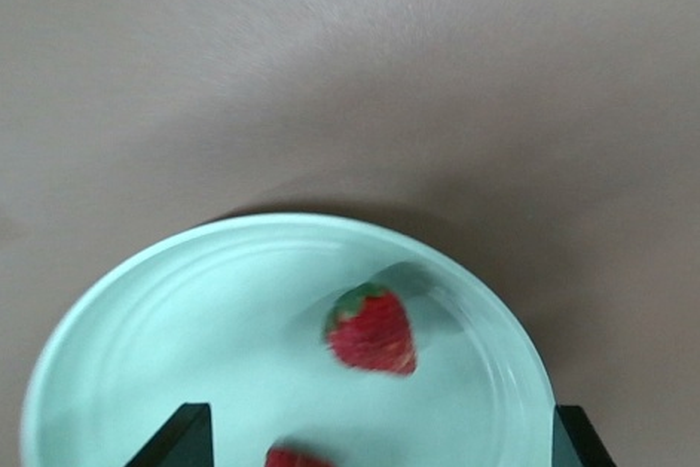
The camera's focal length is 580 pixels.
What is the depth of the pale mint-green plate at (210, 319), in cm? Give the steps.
True span ≈ 18.0 cm
Edges: (31, 382), (547, 382)
Span in pixels = 547 − 31 = 516 px
Distance from the camera = focal length × true span / span in pixels = 580 × 18.0 / 516 = 20.2 cm
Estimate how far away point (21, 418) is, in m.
0.23
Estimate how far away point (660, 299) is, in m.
0.24
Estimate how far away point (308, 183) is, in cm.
21.6
